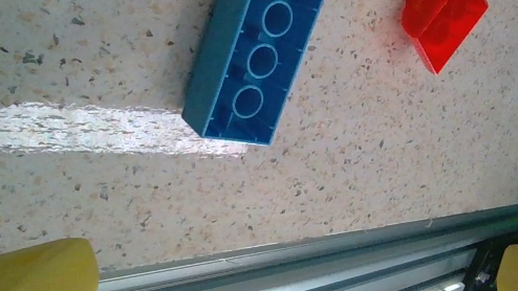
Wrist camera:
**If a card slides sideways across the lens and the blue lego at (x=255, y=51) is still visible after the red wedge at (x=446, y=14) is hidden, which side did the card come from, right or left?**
right

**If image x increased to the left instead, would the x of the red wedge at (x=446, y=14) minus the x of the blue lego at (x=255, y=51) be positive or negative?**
negative

